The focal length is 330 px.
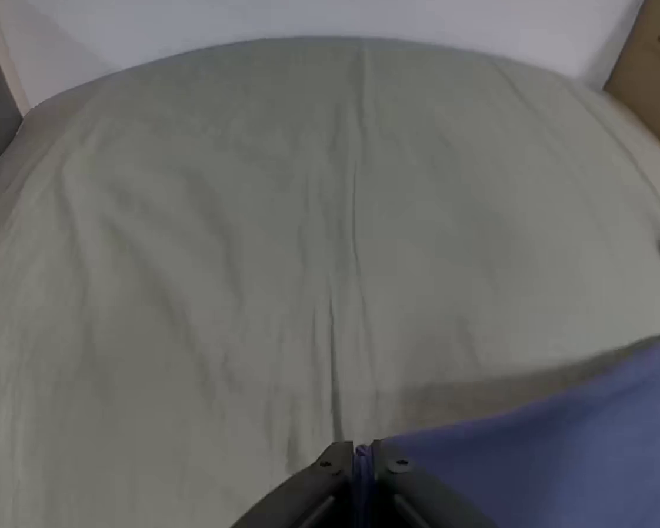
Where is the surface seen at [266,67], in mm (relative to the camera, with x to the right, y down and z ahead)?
(-103, -306, 464)

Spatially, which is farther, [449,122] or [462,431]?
[449,122]

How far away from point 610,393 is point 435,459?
152mm

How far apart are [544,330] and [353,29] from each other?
662 millimetres

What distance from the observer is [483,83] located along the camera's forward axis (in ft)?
1.572

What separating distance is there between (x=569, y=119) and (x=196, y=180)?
583 mm

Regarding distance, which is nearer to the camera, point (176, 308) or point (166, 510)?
point (166, 510)

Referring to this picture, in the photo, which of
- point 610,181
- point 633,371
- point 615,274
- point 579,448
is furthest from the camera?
point 610,181

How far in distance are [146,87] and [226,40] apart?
0.217 m

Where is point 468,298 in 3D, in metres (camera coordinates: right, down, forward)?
(0.098, 0.023, 0.222)

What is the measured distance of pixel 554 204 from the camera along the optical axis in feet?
0.966

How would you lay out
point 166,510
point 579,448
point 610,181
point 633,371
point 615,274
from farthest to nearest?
1. point 610,181
2. point 615,274
3. point 633,371
4. point 579,448
5. point 166,510

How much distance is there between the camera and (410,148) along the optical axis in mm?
328

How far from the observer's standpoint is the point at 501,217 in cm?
27.4

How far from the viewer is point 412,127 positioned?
1.167ft

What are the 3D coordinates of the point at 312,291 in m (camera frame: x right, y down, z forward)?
(-0.012, 0.018, 0.222)

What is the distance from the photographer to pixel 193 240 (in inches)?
9.71

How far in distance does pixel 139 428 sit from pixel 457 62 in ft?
2.312

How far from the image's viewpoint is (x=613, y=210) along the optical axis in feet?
1.001

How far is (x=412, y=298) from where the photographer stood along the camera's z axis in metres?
0.220

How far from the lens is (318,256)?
23.9cm

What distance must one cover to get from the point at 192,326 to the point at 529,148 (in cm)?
41.4

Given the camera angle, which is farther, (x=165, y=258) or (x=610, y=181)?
(x=610, y=181)
